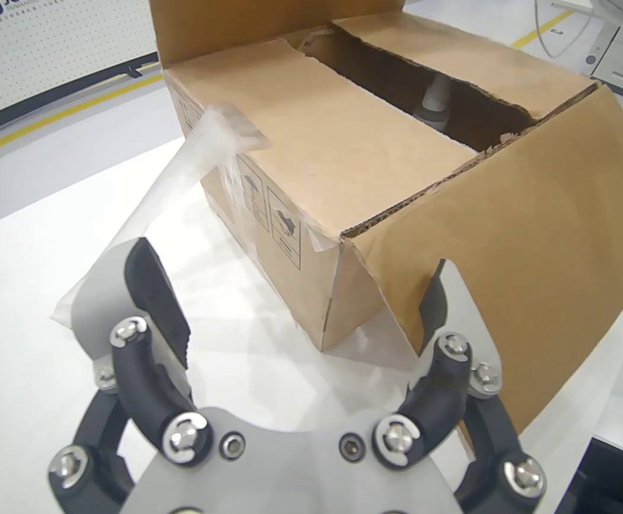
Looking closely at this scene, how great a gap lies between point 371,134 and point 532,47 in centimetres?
351.6

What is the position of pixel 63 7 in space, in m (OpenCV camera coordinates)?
(-1.444, -1.455, 1.377)

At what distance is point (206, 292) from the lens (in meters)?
0.289

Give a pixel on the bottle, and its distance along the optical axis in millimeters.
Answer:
(434, 103), 304 millimeters

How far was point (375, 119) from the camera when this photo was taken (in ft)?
0.615

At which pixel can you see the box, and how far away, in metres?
(348, 154), 0.166 metres

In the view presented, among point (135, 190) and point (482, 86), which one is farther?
point (135, 190)

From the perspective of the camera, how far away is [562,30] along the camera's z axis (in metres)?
2.785

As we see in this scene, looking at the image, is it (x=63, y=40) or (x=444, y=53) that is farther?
(x=63, y=40)

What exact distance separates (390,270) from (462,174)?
0.215ft

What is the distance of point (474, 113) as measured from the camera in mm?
300

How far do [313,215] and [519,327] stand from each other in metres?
0.120

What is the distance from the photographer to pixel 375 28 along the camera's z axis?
284 millimetres

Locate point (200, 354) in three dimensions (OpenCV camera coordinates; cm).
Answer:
(-10.0, 9.0, 25.3)

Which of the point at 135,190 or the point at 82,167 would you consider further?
the point at 82,167

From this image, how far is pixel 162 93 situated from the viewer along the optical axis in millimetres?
1775

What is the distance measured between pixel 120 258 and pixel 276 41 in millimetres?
274

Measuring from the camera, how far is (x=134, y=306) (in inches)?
3.13

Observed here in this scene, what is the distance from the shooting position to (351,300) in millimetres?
193
